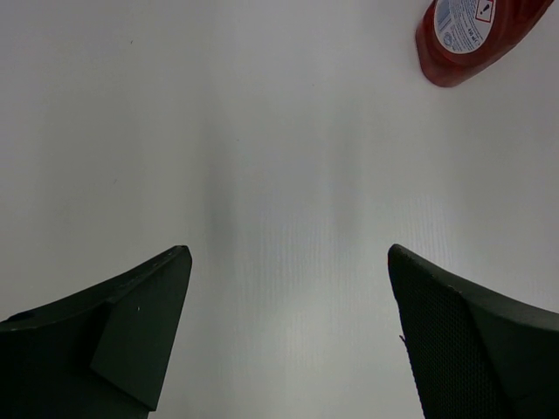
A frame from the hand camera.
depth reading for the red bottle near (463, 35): 28.3 centimeters
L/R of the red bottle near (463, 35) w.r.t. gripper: right
